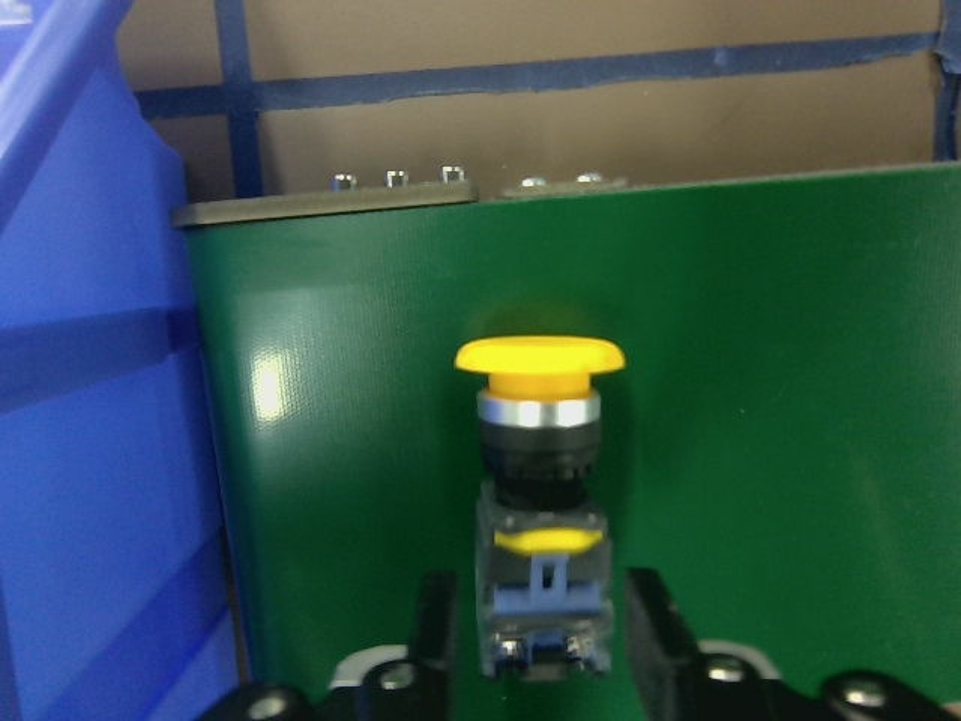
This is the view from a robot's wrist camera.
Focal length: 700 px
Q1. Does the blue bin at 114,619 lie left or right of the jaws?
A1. left

